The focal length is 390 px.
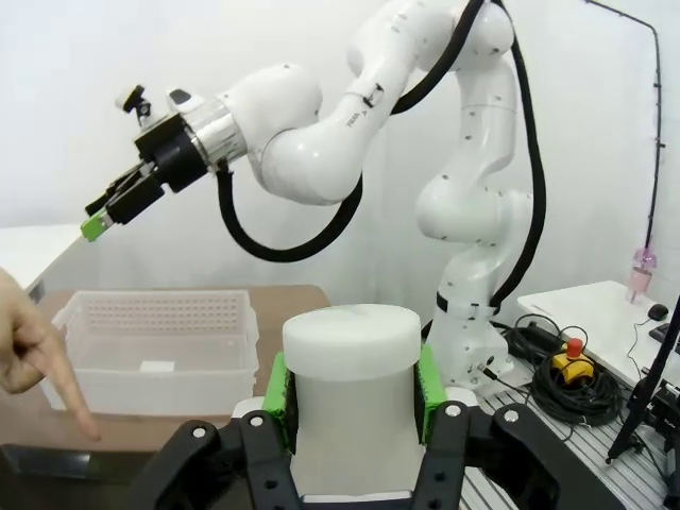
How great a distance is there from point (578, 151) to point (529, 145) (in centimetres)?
128.4

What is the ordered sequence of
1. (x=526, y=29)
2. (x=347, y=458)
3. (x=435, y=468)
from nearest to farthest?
(x=435, y=468)
(x=347, y=458)
(x=526, y=29)

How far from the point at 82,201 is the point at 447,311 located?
1.229 metres

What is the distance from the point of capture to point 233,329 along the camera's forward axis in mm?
588

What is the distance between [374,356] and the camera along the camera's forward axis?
0.119 metres

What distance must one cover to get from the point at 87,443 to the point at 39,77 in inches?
50.53

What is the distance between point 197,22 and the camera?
1035mm

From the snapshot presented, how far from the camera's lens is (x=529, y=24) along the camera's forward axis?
1.266 metres

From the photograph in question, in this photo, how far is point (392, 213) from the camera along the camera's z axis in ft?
4.757

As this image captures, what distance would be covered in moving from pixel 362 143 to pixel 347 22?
1002mm

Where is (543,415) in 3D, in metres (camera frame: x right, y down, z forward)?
(0.400, 0.306, 0.637)

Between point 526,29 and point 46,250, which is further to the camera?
point 526,29

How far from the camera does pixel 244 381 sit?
0.411 metres

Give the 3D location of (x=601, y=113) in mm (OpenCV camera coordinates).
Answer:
(1284, -717, 1473)

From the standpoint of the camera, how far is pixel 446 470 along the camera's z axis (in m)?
0.080

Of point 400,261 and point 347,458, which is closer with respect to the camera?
point 347,458

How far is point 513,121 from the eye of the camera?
598 millimetres

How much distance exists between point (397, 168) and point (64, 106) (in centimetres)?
123.8

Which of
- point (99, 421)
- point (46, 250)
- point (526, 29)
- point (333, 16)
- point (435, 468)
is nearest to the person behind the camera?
point (435, 468)

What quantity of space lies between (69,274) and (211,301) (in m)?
1.042

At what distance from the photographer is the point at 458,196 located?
0.618 metres

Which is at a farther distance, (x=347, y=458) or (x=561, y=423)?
(x=561, y=423)

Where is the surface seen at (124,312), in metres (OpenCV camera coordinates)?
(-0.337, 0.083, 0.537)
